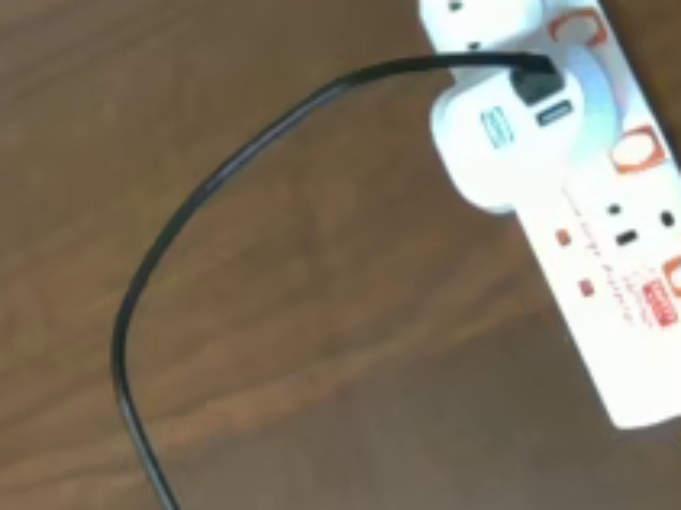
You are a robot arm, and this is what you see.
### What is the depth value of point column 53, row 75 (centimeters)?
52.9 cm.

### Range to point column 440, row 72 (centimeters)?
46.8 cm.

### How far back from point column 650, row 72 is point column 27, row 330 along the optical axis (centimeters)?
7.8 cm.

